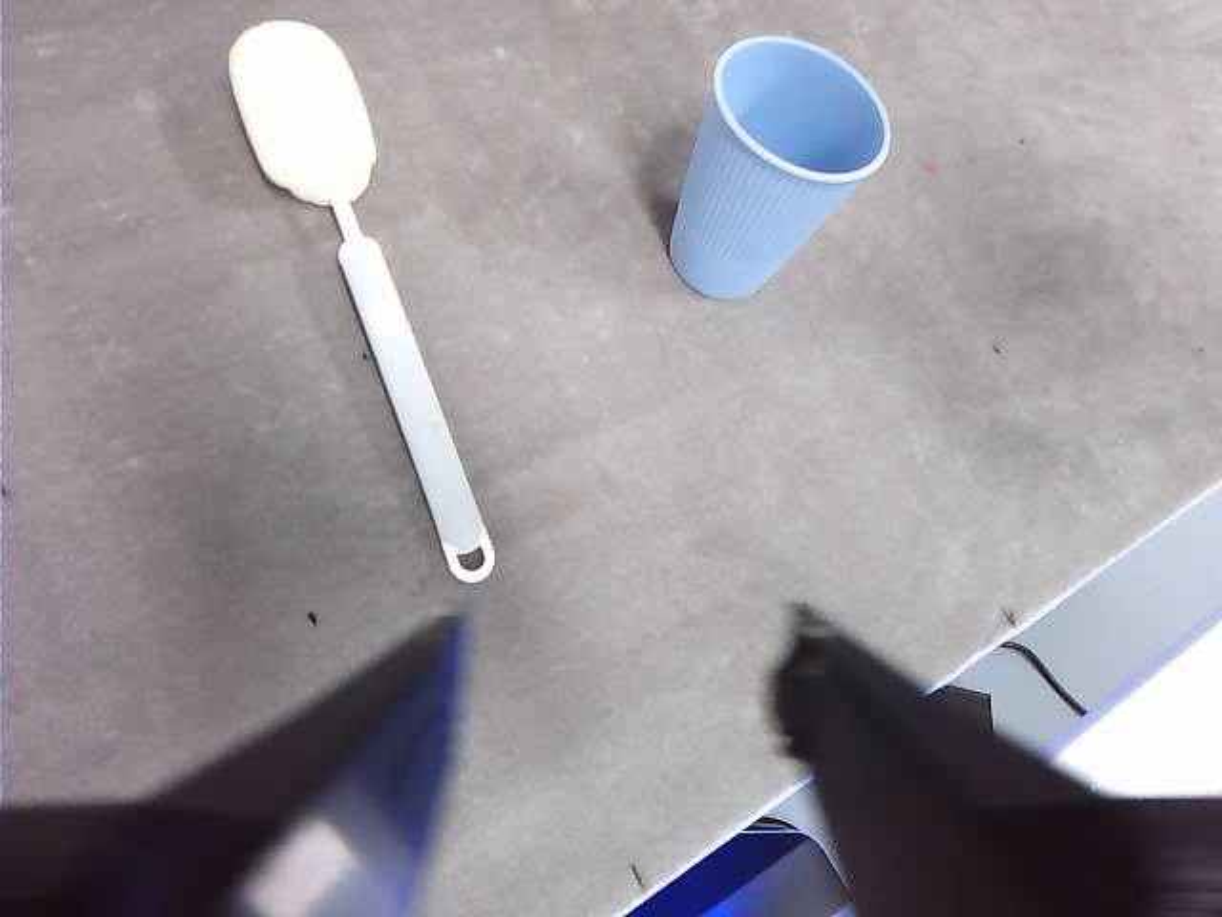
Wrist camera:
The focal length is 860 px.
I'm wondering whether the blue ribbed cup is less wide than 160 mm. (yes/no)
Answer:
yes
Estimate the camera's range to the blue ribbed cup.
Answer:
430 mm
